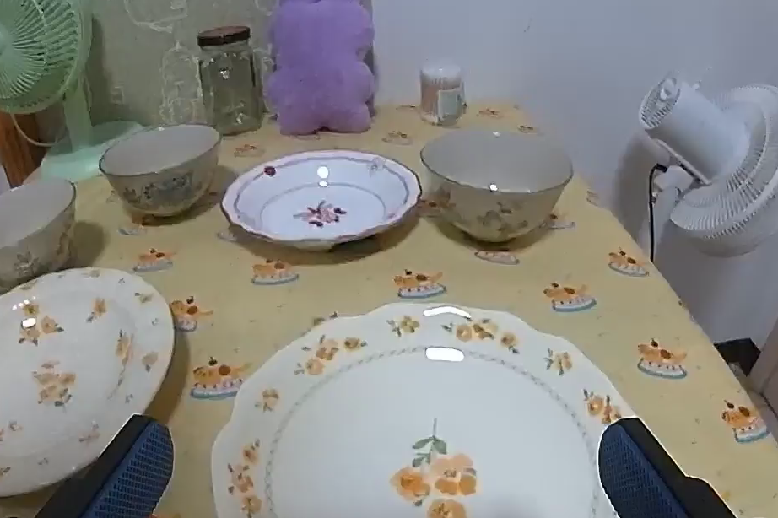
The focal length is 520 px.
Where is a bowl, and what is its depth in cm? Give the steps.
Pixel: (483, 203)
Edge pixels: (428, 183), (561, 191)
Size in the image = √((561 - 428)² + (191 - 183)²) = 133 px
Physical size ≈ 10.4 cm
Depth = focal length × physical size / size in the image = 520 × 10.4 / 133 = 40.7 cm
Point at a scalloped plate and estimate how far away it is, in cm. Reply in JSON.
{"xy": [404, 470], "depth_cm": 25.8}
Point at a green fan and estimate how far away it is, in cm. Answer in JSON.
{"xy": [15, 13], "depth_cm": 40.3}
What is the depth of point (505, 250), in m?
0.43
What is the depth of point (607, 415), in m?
0.25
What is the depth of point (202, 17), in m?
0.64
